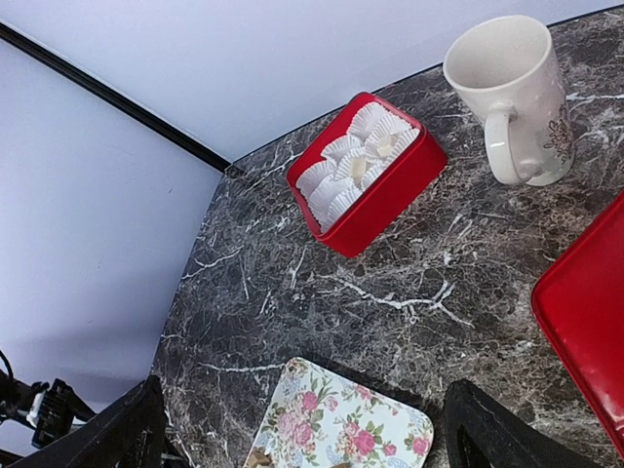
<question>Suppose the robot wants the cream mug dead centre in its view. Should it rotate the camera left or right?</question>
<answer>right</answer>
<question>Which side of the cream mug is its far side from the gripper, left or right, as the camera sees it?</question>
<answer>right</answer>
